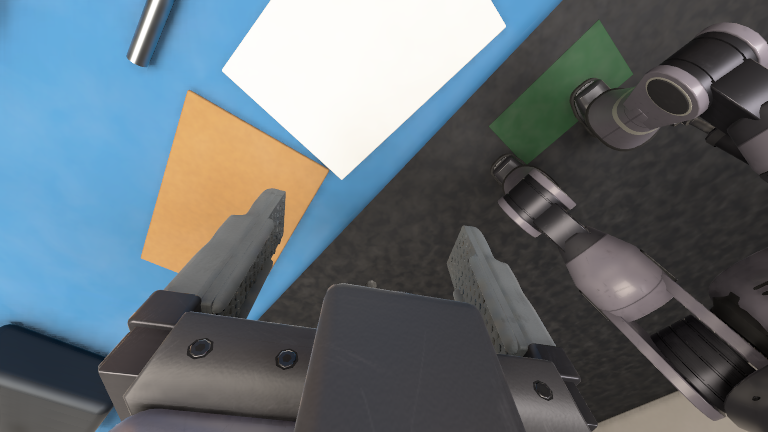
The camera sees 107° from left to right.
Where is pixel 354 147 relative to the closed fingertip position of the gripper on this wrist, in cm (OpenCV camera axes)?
(-1.4, -5.5, 4.2)

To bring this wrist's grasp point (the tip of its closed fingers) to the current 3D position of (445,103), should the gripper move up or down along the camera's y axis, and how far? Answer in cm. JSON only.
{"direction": "up", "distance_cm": 8.1}

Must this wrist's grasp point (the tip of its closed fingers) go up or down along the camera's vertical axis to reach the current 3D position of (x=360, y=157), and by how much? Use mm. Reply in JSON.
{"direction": "up", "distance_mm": 49}

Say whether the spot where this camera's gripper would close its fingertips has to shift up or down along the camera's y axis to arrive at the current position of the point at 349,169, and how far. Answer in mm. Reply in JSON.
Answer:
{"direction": "up", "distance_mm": 41}

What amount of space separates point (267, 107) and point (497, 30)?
0.147 meters

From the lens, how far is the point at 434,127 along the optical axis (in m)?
0.198

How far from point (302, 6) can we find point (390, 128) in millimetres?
83

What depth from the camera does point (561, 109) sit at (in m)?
0.876

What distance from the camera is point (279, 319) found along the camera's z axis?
1349 mm

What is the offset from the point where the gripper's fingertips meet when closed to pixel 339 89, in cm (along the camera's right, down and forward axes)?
(-2.2, -8.7, 2.3)

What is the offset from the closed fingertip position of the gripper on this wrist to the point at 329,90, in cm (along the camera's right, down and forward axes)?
(-2.8, -8.7, 2.3)

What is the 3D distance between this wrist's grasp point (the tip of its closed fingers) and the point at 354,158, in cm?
6.8

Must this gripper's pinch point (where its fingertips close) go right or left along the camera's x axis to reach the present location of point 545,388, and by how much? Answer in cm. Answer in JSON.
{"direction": "right", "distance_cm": 4.5}

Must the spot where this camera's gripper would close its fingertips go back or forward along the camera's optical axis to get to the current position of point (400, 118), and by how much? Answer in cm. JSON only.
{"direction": "forward", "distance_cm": 3.2}

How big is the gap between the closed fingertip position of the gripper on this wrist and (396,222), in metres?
0.926

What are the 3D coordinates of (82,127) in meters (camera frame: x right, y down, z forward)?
(-0.203, -0.060, 0.193)

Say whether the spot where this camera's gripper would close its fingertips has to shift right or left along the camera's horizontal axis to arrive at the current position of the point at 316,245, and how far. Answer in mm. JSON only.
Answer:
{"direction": "left", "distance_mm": 52}

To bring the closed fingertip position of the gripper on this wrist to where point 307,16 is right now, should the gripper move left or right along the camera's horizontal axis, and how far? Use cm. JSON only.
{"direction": "left", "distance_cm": 3.7}

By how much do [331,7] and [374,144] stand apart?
0.264 feet

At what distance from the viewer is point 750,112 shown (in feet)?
1.371
